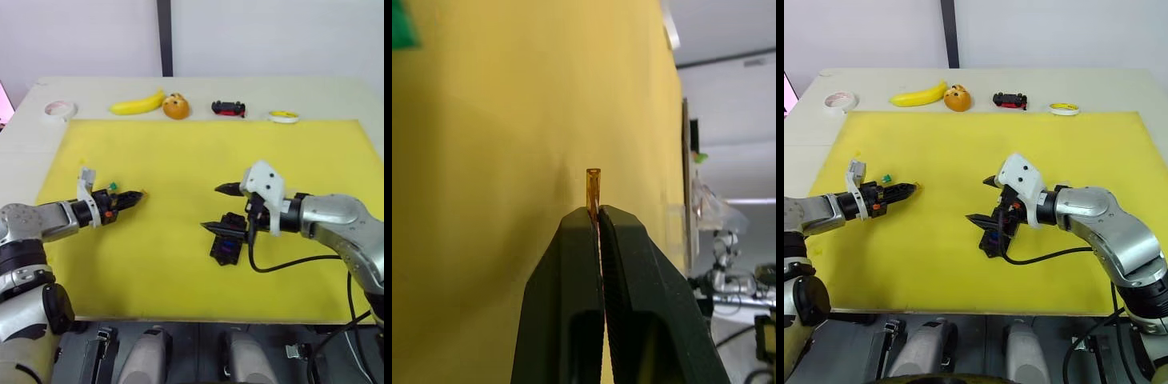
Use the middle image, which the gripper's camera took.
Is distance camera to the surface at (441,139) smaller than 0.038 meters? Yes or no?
No.
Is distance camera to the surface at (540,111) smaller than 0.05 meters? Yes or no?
No.
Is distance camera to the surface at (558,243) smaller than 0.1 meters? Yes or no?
Yes.
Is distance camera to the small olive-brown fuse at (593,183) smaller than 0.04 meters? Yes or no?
No.
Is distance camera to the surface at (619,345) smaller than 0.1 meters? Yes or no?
Yes.
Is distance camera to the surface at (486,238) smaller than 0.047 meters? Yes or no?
No.
